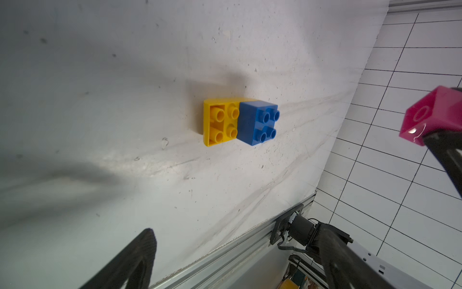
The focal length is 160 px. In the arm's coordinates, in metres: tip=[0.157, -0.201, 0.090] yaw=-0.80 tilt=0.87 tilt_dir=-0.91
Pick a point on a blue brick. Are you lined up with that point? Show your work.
Blue brick: at (257, 122)
Spot straight below the gripper: (173, 178)
Gap right in the image ~ 0.062 m
Gap up in the image ~ 0.037 m
Image right, in the arm's axes = (cos(yaw), sin(yaw)) = (cos(-0.80), sin(-0.80)) = (0.697, -0.717)
Image up, in the arm's axes = (-sin(yaw), cos(yaw)) = (0.717, 0.697)
Move = gap right * image right + gap up * image up = 0.062 * (0.697, -0.717) + 0.037 * (0.717, 0.697) = (0.070, -0.019) m
New position = tip + move = (0.157, -0.201) + (0.070, -0.019) = (0.227, -0.220) m
Distance to move = sqrt(0.070**2 + (-0.019)**2) = 0.073 m
Lined up (within 0.02 m)? 0.073 >= 0.02, so no
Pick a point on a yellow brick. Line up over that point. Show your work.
Yellow brick: at (219, 125)
Spot straight below the gripper: (173, 178)
Gap right in the image ~ 0.038 m
Gap up in the image ~ 0.037 m
Image right, in the arm's axes = (cos(yaw), sin(yaw)) = (cos(-0.80), sin(-0.80)) = (0.697, -0.717)
Image up, in the arm's axes = (-sin(yaw), cos(yaw)) = (0.717, 0.697)
Move = gap right * image right + gap up * image up = 0.038 * (0.697, -0.717) + 0.037 * (0.717, 0.697) = (0.053, -0.001) m
New position = tip + move = (0.157, -0.201) + (0.053, -0.001) = (0.210, -0.202) m
Distance to move = sqrt(0.053**2 + (-0.001)**2) = 0.053 m
Lined up to begin with (within 0.02 m)? 0.053 >= 0.02, so no
